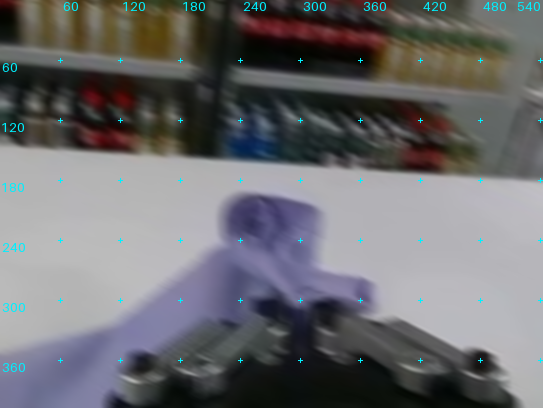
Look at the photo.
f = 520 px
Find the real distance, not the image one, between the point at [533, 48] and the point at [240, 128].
92 centimetres
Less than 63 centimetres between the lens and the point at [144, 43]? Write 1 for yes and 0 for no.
0
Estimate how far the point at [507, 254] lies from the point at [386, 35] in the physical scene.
109 centimetres
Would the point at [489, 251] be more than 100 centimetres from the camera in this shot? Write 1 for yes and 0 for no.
0
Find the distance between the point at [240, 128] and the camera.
147 centimetres
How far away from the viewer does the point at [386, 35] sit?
149 centimetres
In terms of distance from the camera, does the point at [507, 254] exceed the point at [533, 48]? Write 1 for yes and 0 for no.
0
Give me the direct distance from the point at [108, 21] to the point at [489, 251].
109 centimetres
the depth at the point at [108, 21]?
127 centimetres
